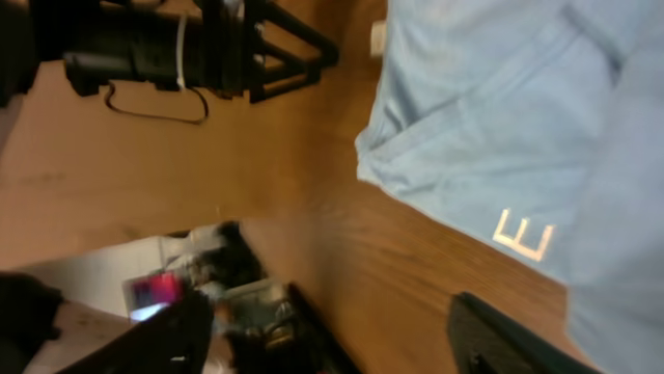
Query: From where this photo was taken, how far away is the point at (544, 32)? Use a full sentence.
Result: As far as I can tell, the point at (544, 32) is 16.5 centimeters from the camera.
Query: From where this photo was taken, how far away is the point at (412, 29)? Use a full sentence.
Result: As far as I can tell, the point at (412, 29) is 25.6 centimeters from the camera.
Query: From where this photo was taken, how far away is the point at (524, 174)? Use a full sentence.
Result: As far as I can tell, the point at (524, 174) is 19.7 centimeters from the camera.
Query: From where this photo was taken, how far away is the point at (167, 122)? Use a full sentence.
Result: As far as I can tell, the point at (167, 122) is 84.5 centimeters from the camera.
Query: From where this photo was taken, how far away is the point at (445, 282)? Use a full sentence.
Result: As far as I can tell, the point at (445, 282) is 27.8 centimeters from the camera.
